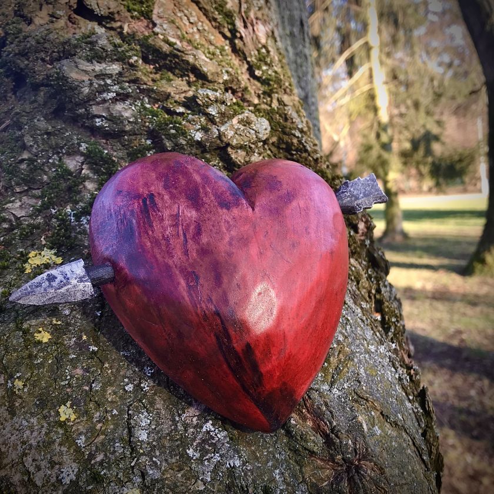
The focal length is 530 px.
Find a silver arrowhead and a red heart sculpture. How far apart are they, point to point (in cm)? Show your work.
Silver arrowhead: pixel (56, 286), depth ~ 36.5 cm
Red heart sculpture: pixel (226, 277), depth ~ 36.7 cm
Offset in the image plane ~ 11.6 cm
Depth offset = 36.7 - 36.5 = 0.2 cm
Distance = sqrt(offset in the image plane**2 + depth offset**2) = sqrt(11.6**2 + 0.2**2) = 11.6 cm
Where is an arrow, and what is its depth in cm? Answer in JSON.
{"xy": [97, 276], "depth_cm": 37.1}
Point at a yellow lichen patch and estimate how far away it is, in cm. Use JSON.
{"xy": [42, 259], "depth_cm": 43.9}
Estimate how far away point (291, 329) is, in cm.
38.1
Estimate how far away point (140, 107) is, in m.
0.49
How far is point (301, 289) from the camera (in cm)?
38.7
